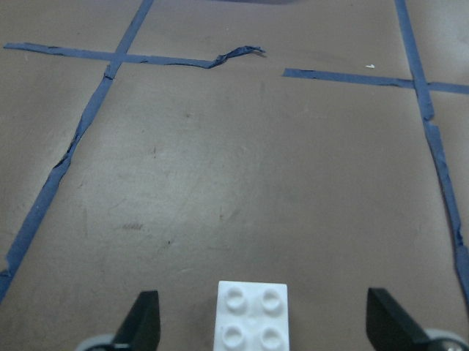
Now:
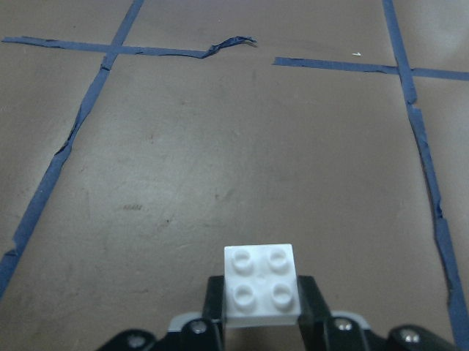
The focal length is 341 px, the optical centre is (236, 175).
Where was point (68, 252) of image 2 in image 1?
[63, 274]
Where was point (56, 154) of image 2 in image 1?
[54, 168]
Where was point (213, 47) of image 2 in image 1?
[220, 56]
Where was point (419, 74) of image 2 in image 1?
[436, 88]
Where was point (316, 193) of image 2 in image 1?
[327, 215]
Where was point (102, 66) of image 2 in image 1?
[106, 75]
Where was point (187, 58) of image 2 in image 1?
[193, 68]
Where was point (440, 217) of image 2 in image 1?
[460, 245]
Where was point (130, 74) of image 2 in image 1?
[133, 83]
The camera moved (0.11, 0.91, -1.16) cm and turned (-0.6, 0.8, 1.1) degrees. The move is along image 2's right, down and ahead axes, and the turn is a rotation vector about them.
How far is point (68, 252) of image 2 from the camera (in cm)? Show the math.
In image 1: (63, 274)
Lens distortion: small
Corrected for the turn = (63, 274) rotated by (0.6, -0.8, -1.1) degrees = (59, 274)
Shift in y = 274 − 252 = 22 px
Pixels from centre = 274 − 175 = 99 px
Depth = (focal length × move down − pixels from centre × move ahead) ÷ shift = (341 × 0.91 − 99 × (-1.16)) ÷ 22 = (310.31 − (-114.84)) ÷ 22 = 425.15 ÷ 22 = 19.3 cm
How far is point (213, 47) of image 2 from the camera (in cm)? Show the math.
In image 1: (220, 56)
Lens distortion: small
Corrected for the turn = (220, 56) rotated by (0.6, -0.8, -1.1) degrees = (213, 52)
Shift in y = 52 − 47 = 5 px, too small to triangulate
Estimated depth ≈ 28.4 cm
